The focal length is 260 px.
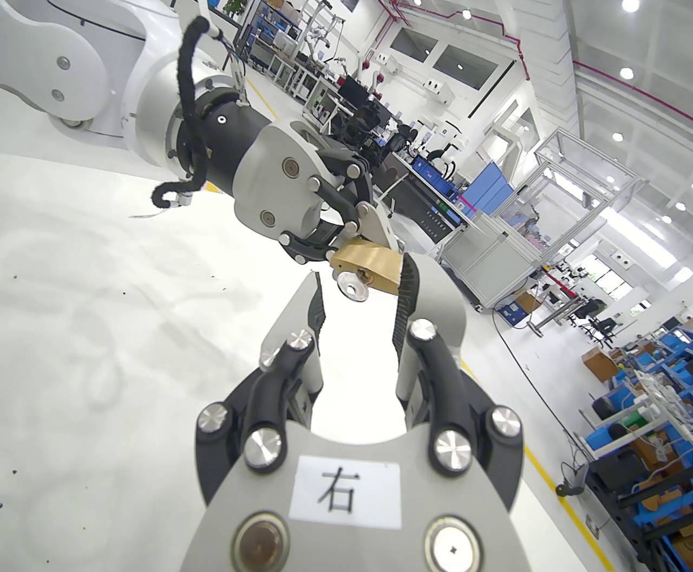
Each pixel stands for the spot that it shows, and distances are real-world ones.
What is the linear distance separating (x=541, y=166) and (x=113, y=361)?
12.369 ft

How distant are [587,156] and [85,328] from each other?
409.4 centimetres

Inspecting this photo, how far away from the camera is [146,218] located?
1.100ft

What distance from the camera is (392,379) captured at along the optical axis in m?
0.381

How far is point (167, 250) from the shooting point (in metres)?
0.319

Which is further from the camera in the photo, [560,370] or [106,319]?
[560,370]

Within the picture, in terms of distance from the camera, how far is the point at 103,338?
213 mm

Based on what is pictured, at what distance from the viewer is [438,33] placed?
19.660ft

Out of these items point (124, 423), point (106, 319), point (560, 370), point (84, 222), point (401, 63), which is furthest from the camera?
point (401, 63)

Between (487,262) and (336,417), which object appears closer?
(336,417)

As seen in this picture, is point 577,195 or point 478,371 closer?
point 478,371

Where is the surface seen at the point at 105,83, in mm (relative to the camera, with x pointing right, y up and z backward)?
(-146, 110, -135)

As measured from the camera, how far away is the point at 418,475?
58 millimetres

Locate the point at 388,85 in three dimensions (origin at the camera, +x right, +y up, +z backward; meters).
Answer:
(0.998, 4.928, -6.777)

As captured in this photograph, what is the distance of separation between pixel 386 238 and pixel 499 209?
3.615 m

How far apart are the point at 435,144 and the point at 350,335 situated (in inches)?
179.45

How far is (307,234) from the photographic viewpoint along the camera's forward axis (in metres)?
0.184

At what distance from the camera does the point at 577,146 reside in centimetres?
282.0

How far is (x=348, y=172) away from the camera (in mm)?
161

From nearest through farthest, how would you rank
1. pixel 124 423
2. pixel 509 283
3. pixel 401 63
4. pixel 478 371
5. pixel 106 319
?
1. pixel 124 423
2. pixel 106 319
3. pixel 478 371
4. pixel 509 283
5. pixel 401 63

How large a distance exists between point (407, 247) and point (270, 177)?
11.082 ft

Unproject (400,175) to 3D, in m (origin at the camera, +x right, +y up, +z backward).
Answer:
(0.760, 1.434, -3.902)

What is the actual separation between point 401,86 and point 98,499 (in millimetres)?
8338
